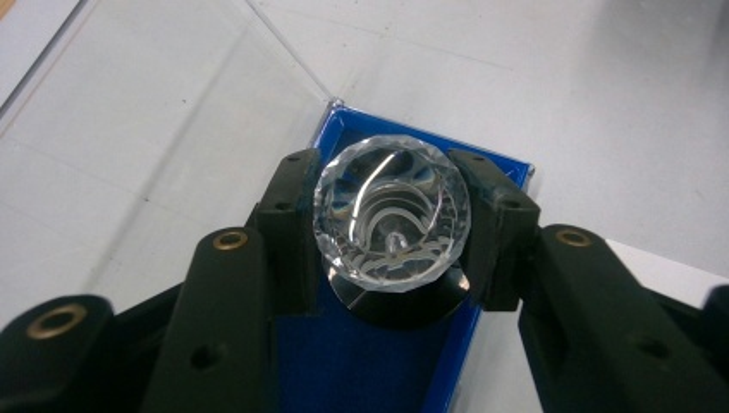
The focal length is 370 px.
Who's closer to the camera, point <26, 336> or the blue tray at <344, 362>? point <26, 336>
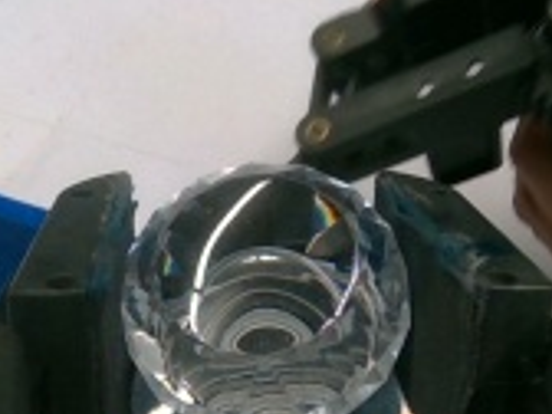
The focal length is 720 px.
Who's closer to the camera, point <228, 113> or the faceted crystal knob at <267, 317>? faceted crystal knob at <267, 317>
